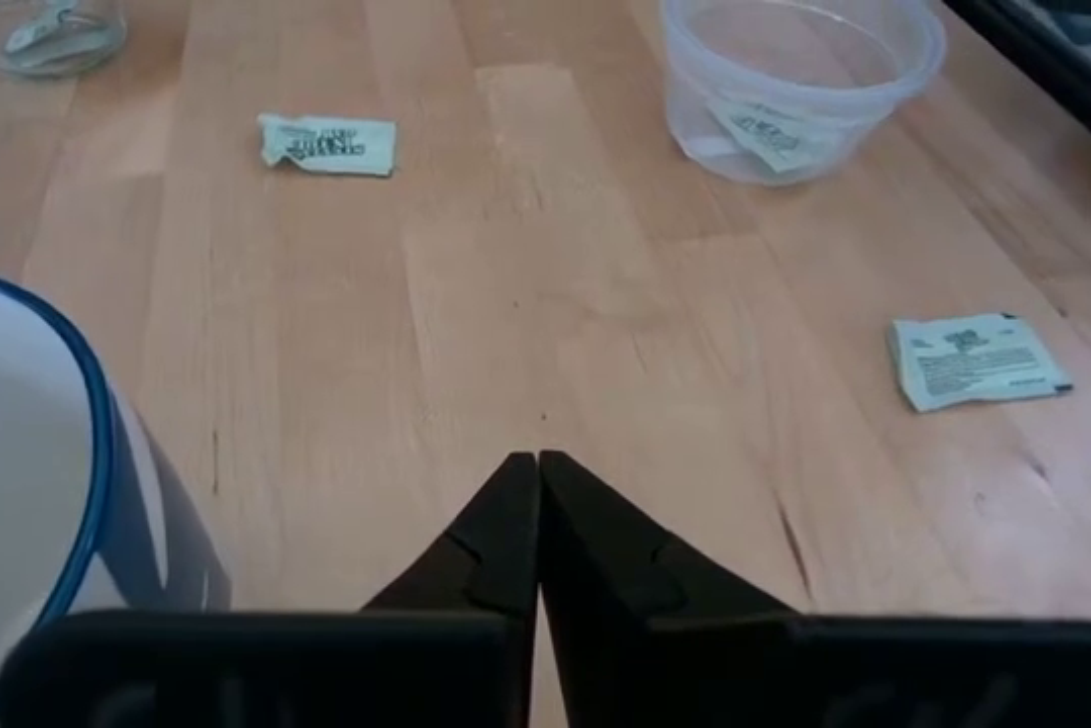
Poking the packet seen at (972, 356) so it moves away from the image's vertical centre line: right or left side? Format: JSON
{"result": "left"}
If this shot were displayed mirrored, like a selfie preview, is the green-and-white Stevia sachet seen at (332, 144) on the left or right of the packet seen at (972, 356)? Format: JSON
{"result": "right"}
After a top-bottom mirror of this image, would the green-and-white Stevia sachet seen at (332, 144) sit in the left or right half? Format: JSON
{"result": "left"}
